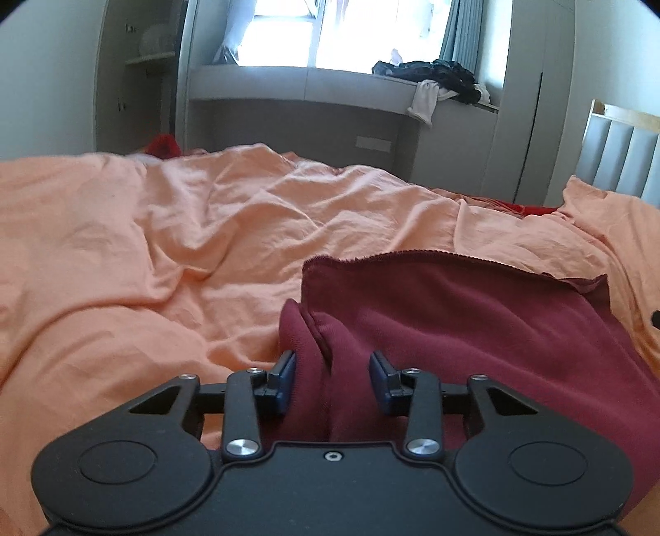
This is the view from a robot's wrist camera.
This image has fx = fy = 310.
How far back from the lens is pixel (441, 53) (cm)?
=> 167.8 centimetres.
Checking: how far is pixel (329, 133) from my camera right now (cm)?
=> 205.2 centimetres.
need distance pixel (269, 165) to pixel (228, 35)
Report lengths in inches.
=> 64.6 inches.
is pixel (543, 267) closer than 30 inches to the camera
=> Yes.
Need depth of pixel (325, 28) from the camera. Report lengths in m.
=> 1.773 metres.
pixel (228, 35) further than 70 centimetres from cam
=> Yes.
